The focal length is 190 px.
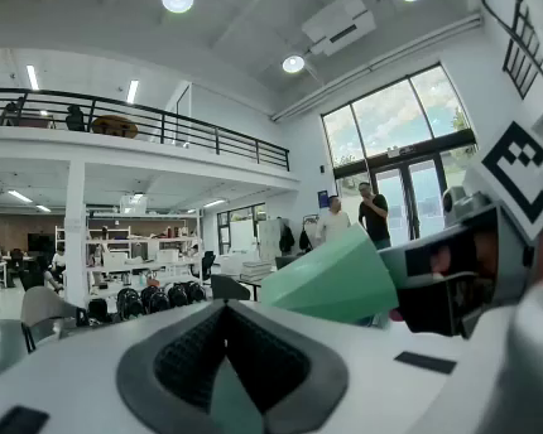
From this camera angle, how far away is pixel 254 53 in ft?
13.117

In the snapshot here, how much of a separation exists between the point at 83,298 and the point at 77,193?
4.996 feet

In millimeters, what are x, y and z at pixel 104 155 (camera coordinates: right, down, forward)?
(-2455, -927, 2050)

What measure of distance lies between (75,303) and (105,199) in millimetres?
4256

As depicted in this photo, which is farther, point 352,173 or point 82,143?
point 352,173

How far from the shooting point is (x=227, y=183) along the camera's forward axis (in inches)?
195.40

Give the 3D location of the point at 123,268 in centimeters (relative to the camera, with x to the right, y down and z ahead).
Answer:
(-213.9, 81.2, 222.1)

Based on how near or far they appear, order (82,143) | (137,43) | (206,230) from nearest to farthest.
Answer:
(82,143) < (137,43) < (206,230)

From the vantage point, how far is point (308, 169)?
538.5 centimetres

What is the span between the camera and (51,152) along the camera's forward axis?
1441 mm

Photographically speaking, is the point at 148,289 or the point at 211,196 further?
the point at 211,196

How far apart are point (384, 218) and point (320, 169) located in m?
2.753

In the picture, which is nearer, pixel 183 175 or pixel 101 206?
pixel 183 175

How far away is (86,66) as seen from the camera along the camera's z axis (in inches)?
99.16

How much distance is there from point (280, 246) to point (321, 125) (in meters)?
3.557

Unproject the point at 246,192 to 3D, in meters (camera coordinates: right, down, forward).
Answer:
(-0.779, -0.797, 6.108)

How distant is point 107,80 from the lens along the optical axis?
3.212m

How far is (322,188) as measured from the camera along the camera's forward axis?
514.8cm

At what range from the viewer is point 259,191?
6048mm

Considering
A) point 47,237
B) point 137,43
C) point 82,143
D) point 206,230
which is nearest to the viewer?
point 82,143

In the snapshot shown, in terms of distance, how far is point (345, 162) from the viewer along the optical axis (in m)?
4.922

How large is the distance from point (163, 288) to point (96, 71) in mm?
5773

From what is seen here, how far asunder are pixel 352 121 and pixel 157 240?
5348mm
